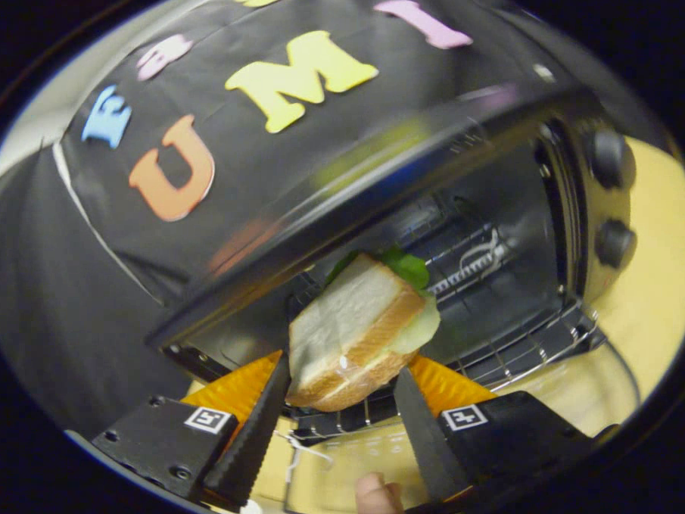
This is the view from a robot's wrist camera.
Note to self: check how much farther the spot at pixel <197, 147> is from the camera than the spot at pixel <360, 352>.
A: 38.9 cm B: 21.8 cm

A

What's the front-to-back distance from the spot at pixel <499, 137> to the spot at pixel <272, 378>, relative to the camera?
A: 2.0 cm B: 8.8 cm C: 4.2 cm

C

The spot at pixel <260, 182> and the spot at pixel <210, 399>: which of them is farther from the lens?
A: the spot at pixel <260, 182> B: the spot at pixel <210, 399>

A

